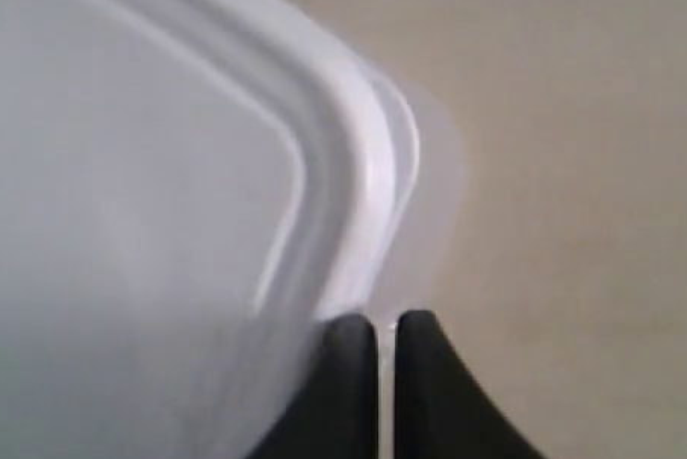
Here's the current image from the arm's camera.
Move the jaws to point at the white plastic container at pixel column 159, row 177: how far each way?
Answer: 2.3 inches left and 0.1 inches up.
Tell me the distance between the camera and the white plastic container at pixel column 159, row 177.
Answer: Roughly 7.8 inches.
